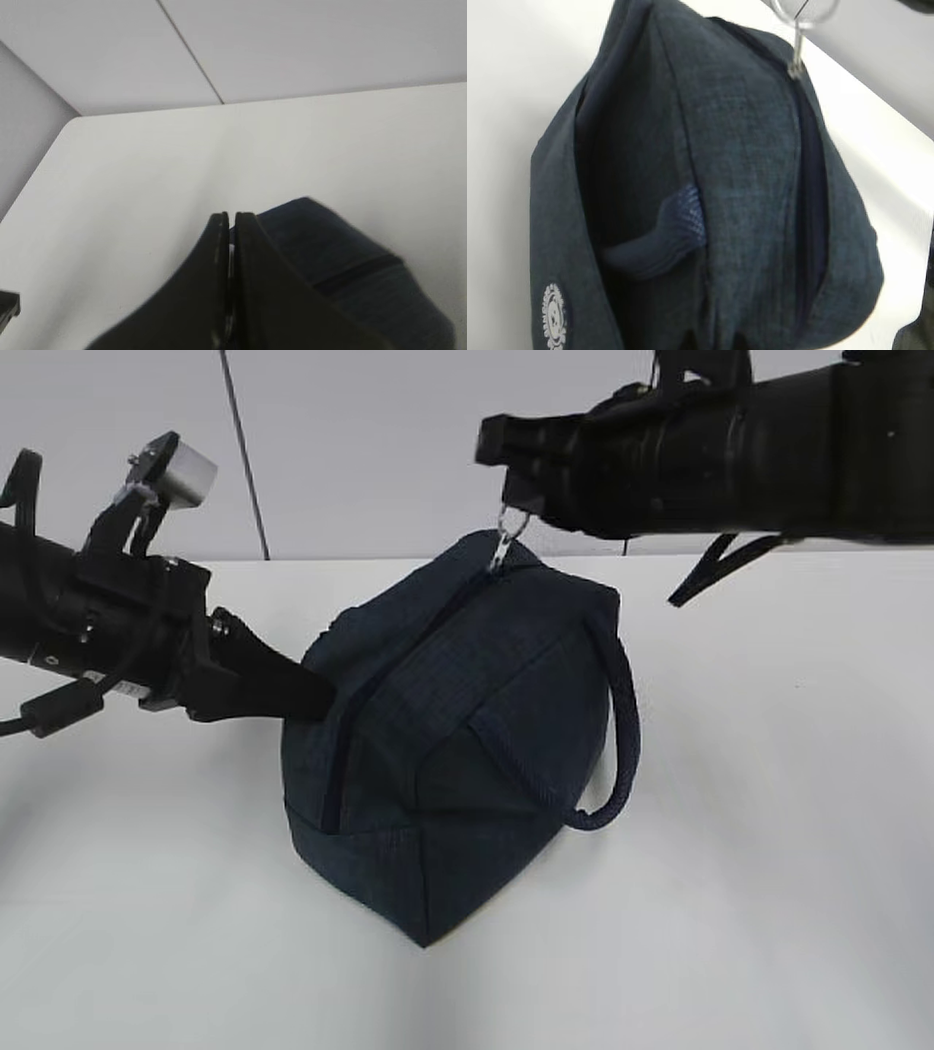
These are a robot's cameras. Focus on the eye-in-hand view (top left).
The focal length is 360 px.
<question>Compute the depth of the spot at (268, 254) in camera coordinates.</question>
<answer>About 89 millimetres.</answer>
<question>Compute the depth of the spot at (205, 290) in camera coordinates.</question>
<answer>About 74 millimetres.</answer>
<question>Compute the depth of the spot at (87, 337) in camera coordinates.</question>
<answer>About 414 millimetres.</answer>
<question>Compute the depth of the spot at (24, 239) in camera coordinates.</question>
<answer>About 575 millimetres.</answer>
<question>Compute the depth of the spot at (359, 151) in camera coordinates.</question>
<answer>About 403 millimetres.</answer>
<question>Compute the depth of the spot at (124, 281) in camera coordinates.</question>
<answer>About 438 millimetres.</answer>
